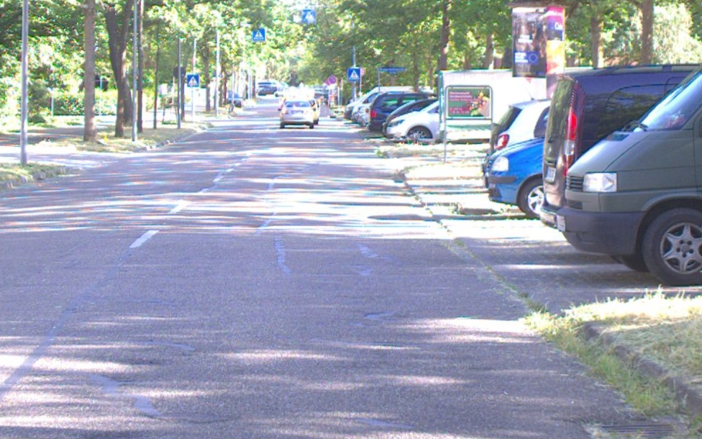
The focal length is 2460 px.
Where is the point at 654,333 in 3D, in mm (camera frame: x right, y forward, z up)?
(1918, 15739, -713)

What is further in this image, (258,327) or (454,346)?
(258,327)

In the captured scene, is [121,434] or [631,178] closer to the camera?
[121,434]

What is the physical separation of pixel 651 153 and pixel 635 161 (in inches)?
5.8

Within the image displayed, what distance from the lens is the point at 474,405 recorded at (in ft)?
42.2

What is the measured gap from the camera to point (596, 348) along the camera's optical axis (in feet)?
50.1

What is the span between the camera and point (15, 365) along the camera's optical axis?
1447 cm

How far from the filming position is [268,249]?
83.5ft

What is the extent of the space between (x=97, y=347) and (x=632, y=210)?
6.27 meters

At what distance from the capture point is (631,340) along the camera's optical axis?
50.5 feet

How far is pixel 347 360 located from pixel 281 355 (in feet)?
1.51

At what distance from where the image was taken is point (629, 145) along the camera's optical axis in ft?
68.0

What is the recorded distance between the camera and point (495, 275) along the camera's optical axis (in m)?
21.9

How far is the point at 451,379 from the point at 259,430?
2528 millimetres

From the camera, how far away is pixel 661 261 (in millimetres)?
20677

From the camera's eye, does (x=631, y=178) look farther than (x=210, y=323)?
Yes

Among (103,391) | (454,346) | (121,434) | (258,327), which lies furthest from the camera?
(258,327)

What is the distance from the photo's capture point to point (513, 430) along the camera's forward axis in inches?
472

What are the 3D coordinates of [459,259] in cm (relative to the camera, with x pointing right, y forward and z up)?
(107, 2431, -39)

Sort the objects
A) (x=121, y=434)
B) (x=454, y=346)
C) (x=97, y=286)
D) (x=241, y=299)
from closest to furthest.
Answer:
(x=121, y=434), (x=454, y=346), (x=241, y=299), (x=97, y=286)

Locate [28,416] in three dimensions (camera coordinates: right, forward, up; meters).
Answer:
(-1.59, 12.15, -0.97)

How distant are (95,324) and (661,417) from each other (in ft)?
18.7

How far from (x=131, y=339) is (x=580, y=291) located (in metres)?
5.40
